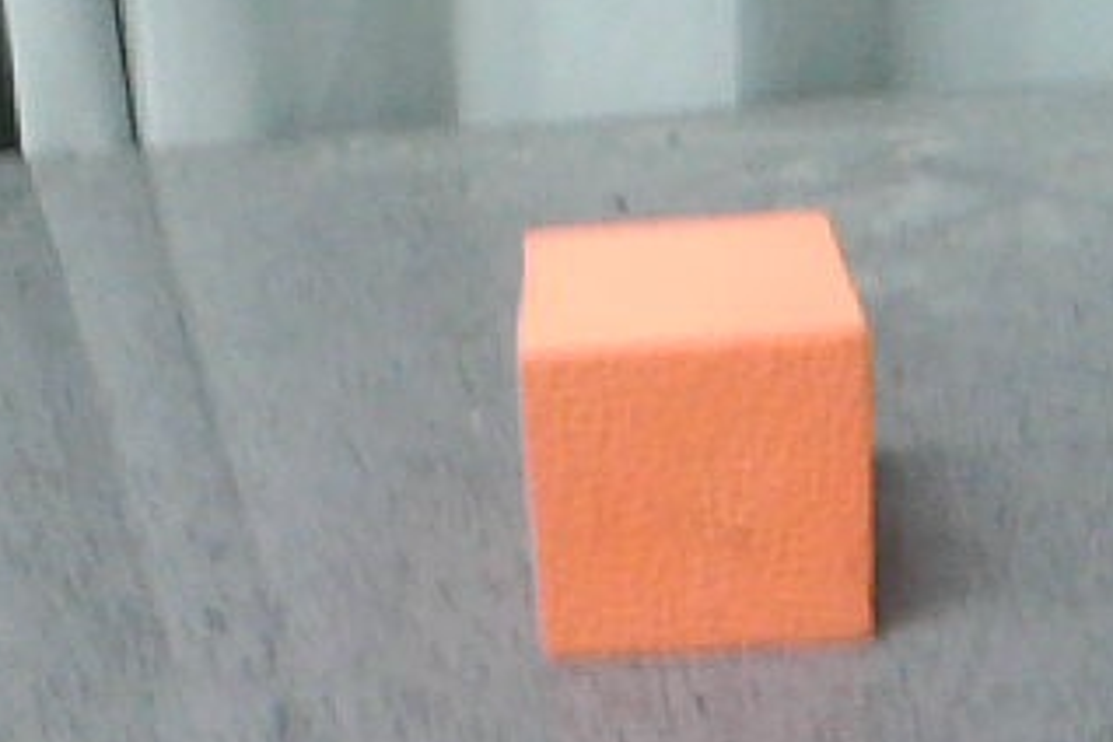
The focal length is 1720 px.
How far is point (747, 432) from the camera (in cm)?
29.0
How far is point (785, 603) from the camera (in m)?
0.30
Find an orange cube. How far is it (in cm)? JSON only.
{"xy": [694, 351], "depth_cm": 28.4}
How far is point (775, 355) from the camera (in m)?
0.28
